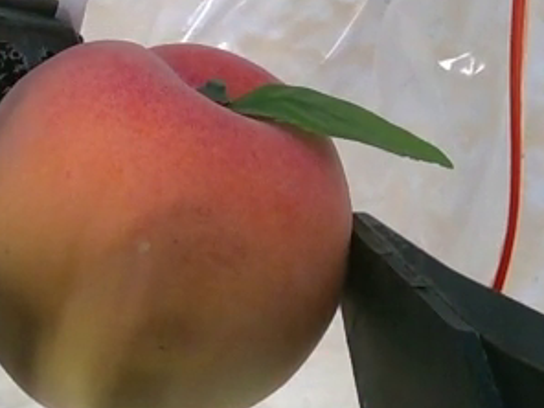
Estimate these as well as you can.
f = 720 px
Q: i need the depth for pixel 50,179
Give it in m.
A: 0.108 m
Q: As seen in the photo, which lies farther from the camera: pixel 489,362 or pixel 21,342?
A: Pixel 21,342
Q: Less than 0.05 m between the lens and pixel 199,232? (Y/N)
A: N
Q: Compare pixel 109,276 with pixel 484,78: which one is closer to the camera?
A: Pixel 109,276
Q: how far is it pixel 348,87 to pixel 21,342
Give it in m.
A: 0.253 m
